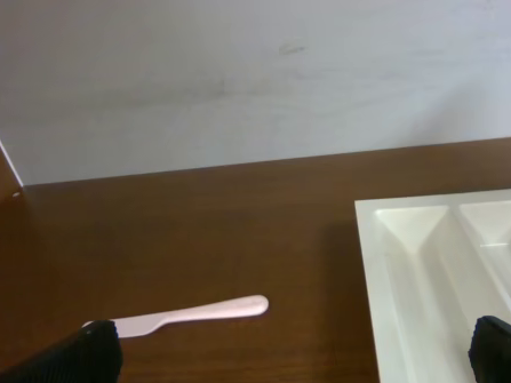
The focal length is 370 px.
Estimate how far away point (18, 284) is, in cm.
40.1
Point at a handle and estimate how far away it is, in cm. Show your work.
Pixel: (245, 306)
Edges: (164, 320), (268, 303)
Size in the image = √((268 − 164)² + (320 − 303)²) = 105 px
Real size ≈ 9.3 cm
Distance from the camera = focal length × real size / size in the image = 370 × 9.3 / 105 = 32.8 cm
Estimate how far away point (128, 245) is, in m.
0.443
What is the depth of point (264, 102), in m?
0.566
